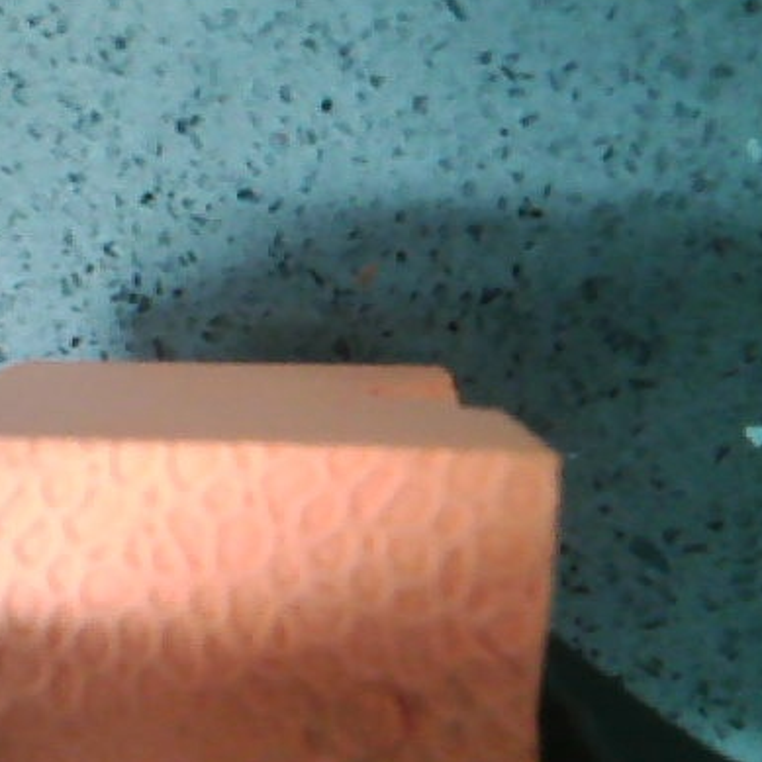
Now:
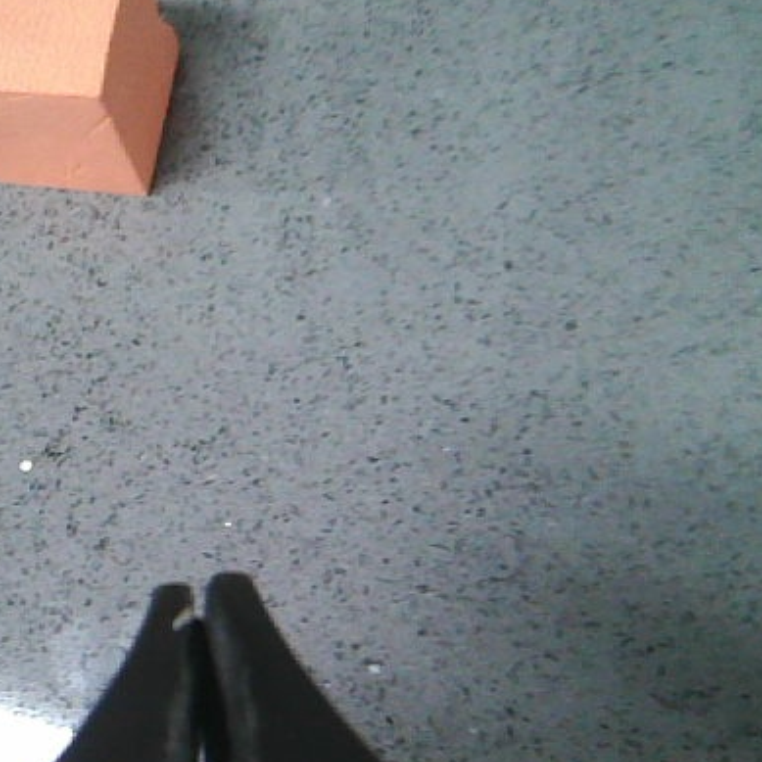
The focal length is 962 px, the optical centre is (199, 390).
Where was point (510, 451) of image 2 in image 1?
out of view
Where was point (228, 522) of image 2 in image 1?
out of view
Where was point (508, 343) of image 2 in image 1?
out of view
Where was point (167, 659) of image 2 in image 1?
on the gripper
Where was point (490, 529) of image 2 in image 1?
out of view
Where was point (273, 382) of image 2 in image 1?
out of view
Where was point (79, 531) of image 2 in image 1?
out of view
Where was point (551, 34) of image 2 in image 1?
out of view
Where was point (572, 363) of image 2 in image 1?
out of view
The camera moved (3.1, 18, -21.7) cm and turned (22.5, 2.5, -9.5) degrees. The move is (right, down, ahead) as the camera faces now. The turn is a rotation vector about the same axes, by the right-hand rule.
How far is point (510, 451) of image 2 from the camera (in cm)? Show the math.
Same point in image 1: out of view, so can't triangulate
Depth ≈ 29.3 cm
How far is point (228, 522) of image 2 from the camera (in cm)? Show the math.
Same point in image 1: out of view, so can't triangulate
Depth ≈ 30.3 cm
